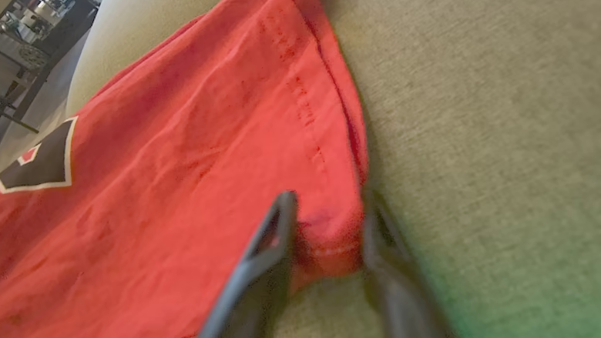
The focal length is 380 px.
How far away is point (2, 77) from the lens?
2.61 m

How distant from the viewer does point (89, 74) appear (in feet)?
1.63

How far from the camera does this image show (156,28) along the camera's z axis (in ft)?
1.47

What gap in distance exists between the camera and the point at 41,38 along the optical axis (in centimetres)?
250.4

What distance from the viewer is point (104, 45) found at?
19.81 inches

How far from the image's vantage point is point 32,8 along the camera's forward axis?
2456 millimetres

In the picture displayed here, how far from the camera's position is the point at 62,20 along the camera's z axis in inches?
97.79
